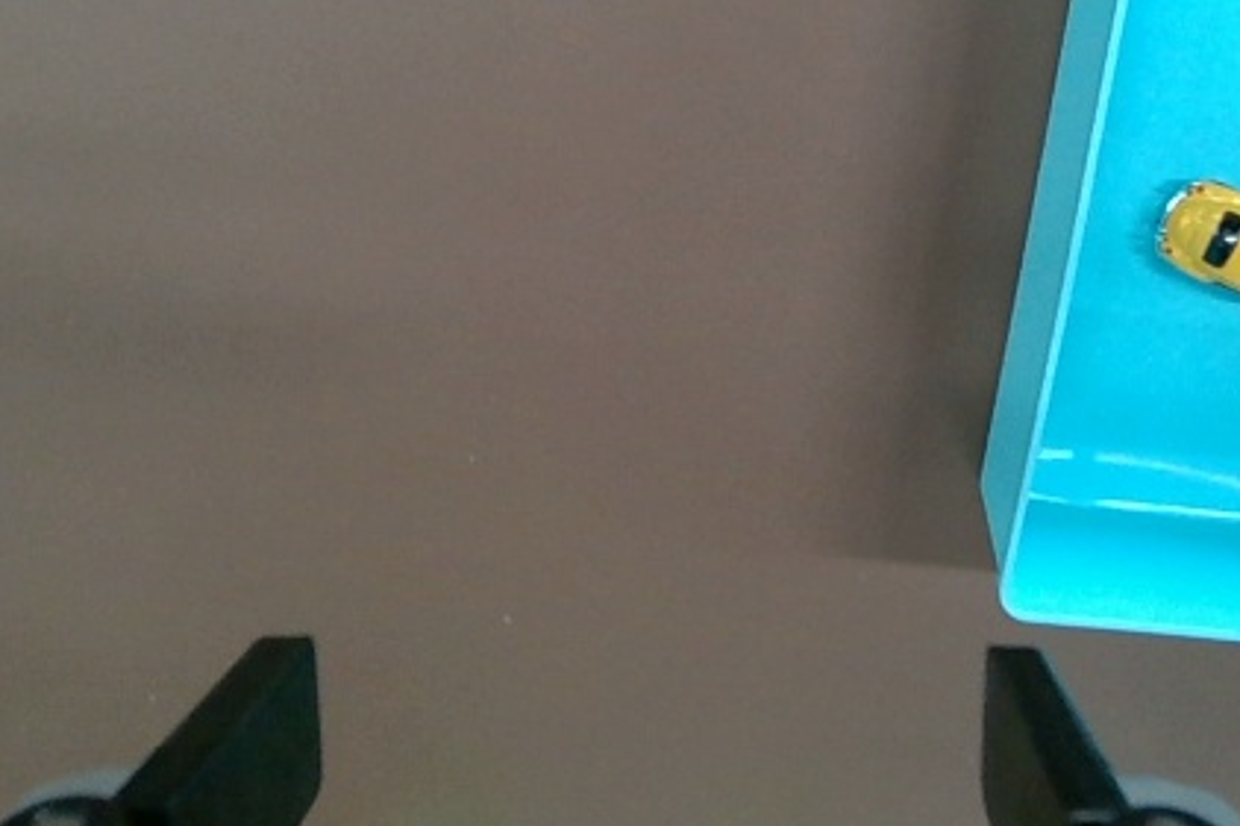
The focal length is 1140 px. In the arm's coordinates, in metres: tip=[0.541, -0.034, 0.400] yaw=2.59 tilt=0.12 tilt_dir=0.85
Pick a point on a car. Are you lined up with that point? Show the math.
Car: at (1235, 239)
Spot straight below the gripper: (722, 183)
Error right in the picture ≈ 0.240 m
Error up in the picture ≈ -0.022 m
Picture right, in the arm's axes = (cos(yaw), sin(yaw)) = (cos(2.59), sin(2.59)) = (-0.852, 0.524)
Picture up, in the arm's axes = (-sin(yaw), cos(yaw)) = (-0.524, -0.852)
Move = error right × picture right + error up × picture up = 0.240 × (-0.852, 0.524) + (-0.022) × (-0.524, -0.852) = (-0.193, 0.145) m
Target = tip + move = (0.541, -0.034) + (-0.193, 0.145) = (0.348, 0.111) m
Distance to move = √((-0.193)² + 0.145²) = 0.241 m
Lined up (within 0.02 m)? 0.241 ≥ 0.02, so no
